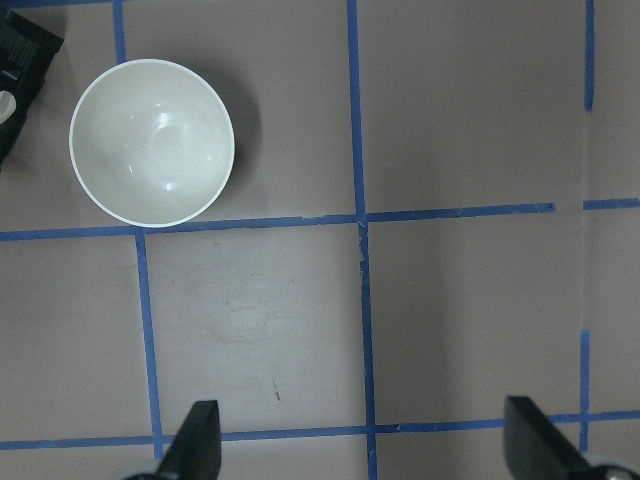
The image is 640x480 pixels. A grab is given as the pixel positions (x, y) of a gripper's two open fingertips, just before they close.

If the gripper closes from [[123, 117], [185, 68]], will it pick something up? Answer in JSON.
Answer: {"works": false, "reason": "too_narrow"}

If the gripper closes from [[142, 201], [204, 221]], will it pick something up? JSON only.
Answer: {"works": false, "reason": "slips"}

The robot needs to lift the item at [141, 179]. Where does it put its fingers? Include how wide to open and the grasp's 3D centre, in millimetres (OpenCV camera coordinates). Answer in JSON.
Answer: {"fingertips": [[170, 118], [184, 58]], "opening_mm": 58, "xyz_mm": [-140, -147, 445]}

